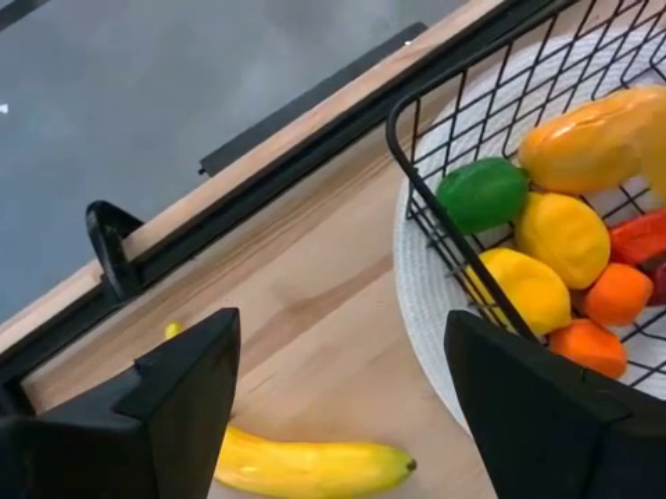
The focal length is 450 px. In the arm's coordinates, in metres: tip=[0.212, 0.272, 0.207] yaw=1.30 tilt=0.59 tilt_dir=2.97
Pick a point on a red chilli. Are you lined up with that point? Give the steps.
Red chilli: at (651, 236)
Spot straight below the gripper: (348, 353)
Offset right in the image ~ 0.206 m
Offset up in the image ~ 0.075 m
Image right, in the arm's axes = (cos(yaw), sin(yaw)) = (cos(1.30), sin(1.30)) = (0.267, 0.964)
Image up, in the arm's axes = (-sin(yaw), cos(yaw)) = (-0.964, 0.267)
Move = offset right * image right + offset up * image up = 0.206 * (0.267, 0.964) + 0.075 * (-0.964, 0.267) = (-0.017, 0.219) m
Goal = tip + move = (0.212, 0.272) + (-0.017, 0.219) = (0.195, 0.491) m
Distance to move = sqrt((-0.017)**2 + 0.219**2) = 0.220 m
Lined up (within 0.02 m)? 0.220 >= 0.02, so no
